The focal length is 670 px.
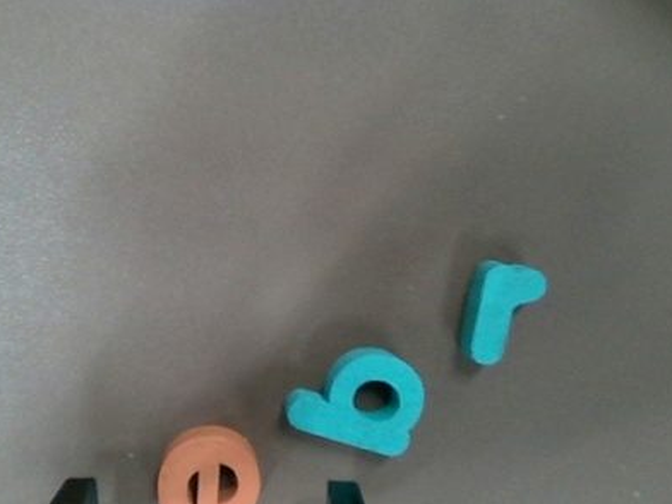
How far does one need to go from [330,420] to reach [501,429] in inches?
1.91

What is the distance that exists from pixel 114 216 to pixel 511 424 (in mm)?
116

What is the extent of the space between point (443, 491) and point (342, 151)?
9.4 centimetres

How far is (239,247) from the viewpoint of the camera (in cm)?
16.3

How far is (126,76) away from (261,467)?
103 millimetres

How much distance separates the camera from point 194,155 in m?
0.159

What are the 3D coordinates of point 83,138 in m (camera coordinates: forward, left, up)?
(0.154, 0.060, 0.027)

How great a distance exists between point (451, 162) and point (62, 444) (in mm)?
121

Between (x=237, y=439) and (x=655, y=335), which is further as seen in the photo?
(x=655, y=335)

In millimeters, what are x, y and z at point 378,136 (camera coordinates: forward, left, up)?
(167, -10, 28)

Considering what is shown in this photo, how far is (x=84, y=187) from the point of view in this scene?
15.5 cm

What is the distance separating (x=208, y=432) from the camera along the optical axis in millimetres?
162

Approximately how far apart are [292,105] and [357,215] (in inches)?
1.23

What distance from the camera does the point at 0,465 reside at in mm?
157

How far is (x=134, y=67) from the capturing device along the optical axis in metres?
0.154

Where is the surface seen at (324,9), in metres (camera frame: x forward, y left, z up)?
(0.161, 0.003, 0.058)

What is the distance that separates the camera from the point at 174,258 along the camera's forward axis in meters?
0.160

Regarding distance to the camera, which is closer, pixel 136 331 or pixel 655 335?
pixel 136 331

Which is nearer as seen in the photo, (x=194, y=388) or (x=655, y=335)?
(x=194, y=388)

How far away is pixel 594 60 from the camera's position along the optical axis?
0.174 meters

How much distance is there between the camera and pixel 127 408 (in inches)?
6.37
